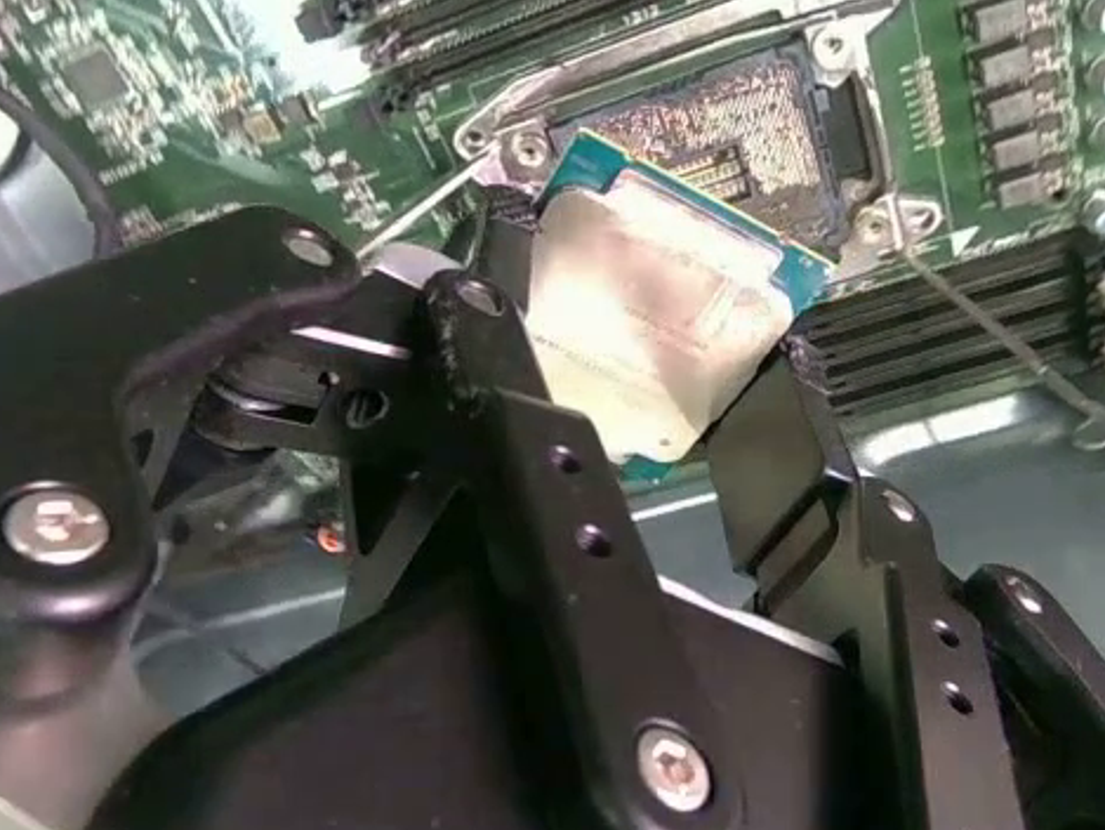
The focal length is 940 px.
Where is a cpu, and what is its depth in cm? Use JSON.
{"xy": [653, 307], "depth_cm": 14.3}
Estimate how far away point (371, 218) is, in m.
0.23
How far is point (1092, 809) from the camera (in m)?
0.09
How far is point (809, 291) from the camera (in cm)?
14.3
